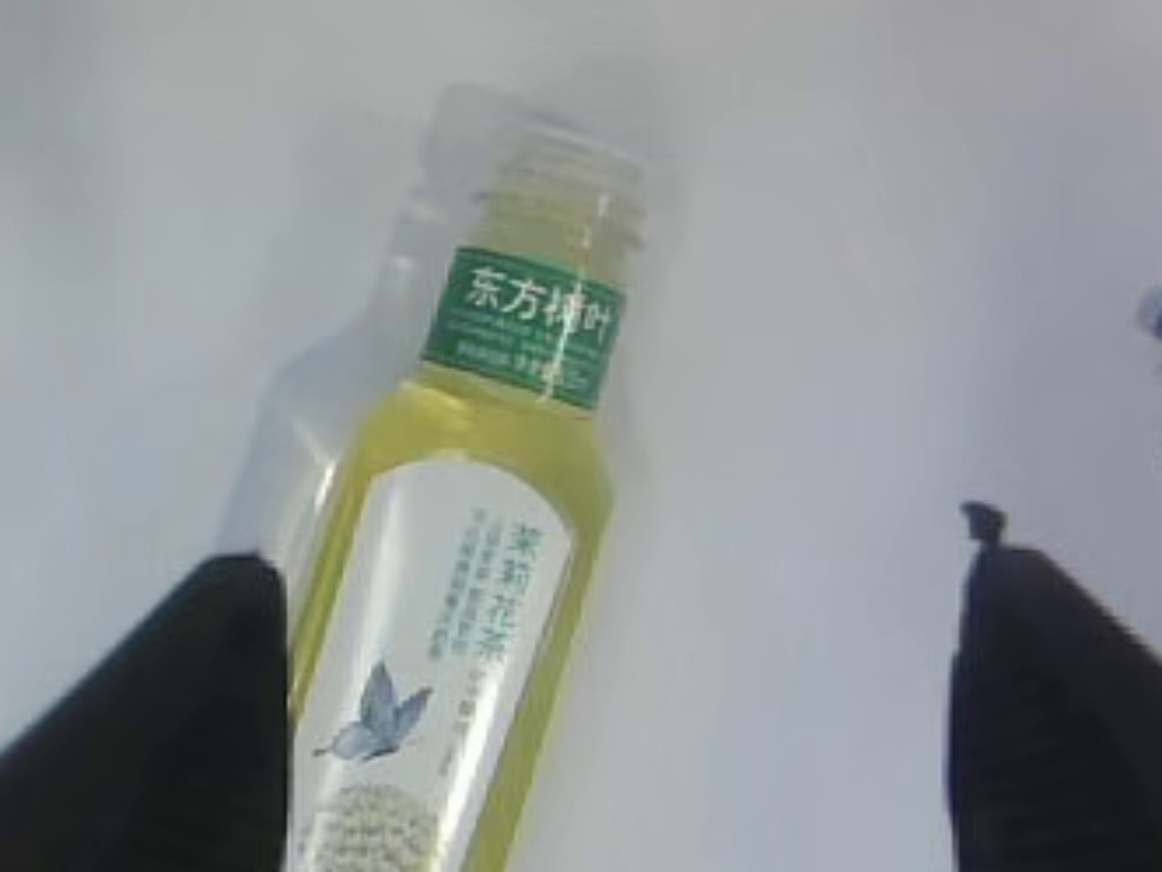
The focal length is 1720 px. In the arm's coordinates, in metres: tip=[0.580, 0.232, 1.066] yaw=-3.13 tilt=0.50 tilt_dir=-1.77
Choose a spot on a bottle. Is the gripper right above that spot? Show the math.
Bottle: at (463, 534)
Going straight down, the gripper lands at: (478, 509)
Offset right in the image ~ -0.003 m
Offset up in the image ~ -0.005 m
Image right, in the arm's axes = (cos(yaw), sin(yaw)) = (cos(-3.13), sin(-3.13)) = (-1.000, -0.012)
Image up, in the arm's axes = (-sin(yaw), cos(yaw)) = (0.012, -1.000)
Move = offset right * image right + offset up * image up = -0.003 * (-1.000, -0.012) + (-0.005) * (0.012, -1.000) = (0.003, 0.005) m
Target = tip + move = (0.580, 0.232) + (0.003, 0.005) = (0.583, 0.237) m
Distance to move = sqrt(0.003**2 + 0.005**2) = 0.006 m
Lined up (within 0.02 m)? 0.006 < 0.02, so yes
